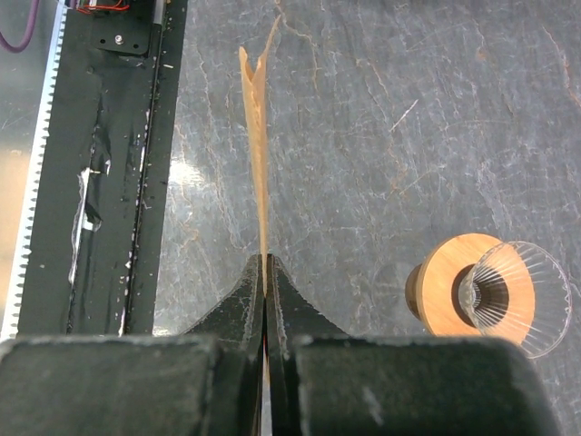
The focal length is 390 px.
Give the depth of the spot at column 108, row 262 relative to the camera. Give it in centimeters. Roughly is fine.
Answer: 45 centimeters
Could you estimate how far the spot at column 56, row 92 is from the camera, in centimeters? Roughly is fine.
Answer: 46 centimeters
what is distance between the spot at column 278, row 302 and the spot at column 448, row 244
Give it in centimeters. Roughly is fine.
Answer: 32 centimeters
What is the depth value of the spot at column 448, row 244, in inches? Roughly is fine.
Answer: 15 inches
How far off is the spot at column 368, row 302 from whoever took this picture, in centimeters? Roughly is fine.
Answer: 51 centimeters
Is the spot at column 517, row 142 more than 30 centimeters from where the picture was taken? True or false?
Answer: True
